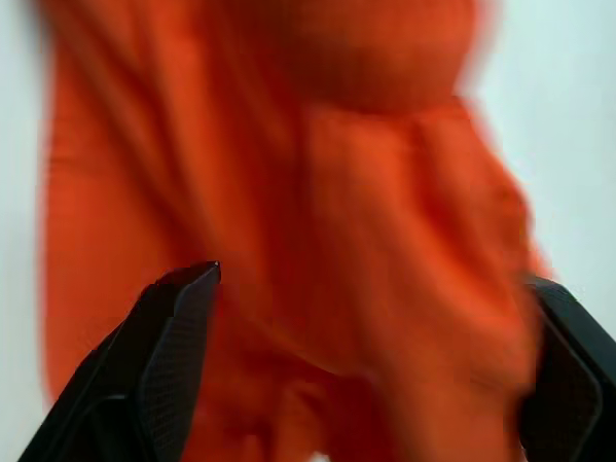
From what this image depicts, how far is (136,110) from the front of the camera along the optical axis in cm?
11.6

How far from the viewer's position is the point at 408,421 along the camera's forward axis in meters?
0.067

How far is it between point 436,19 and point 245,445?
0.117 metres

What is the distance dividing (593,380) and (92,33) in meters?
0.143

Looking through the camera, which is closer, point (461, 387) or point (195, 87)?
point (461, 387)

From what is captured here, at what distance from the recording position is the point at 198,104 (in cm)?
10.8

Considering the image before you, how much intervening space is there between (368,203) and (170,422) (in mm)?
51

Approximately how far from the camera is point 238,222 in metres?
0.105

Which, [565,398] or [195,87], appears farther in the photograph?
[195,87]

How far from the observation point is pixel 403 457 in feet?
0.226

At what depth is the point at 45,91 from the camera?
134mm

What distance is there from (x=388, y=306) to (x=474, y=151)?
32 millimetres

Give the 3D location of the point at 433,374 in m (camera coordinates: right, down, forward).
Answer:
(0.021, 0.024, 0.067)

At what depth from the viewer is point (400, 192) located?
6.9 centimetres

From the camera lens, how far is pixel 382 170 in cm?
7.0

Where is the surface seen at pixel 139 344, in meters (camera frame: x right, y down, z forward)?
(-0.027, 0.018, 0.064)

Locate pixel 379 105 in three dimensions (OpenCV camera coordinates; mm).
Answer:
(13, -22, 72)

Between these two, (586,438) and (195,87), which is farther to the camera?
(195,87)

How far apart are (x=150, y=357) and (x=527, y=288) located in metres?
0.065

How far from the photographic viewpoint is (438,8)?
6.9 centimetres

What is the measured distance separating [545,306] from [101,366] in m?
0.074
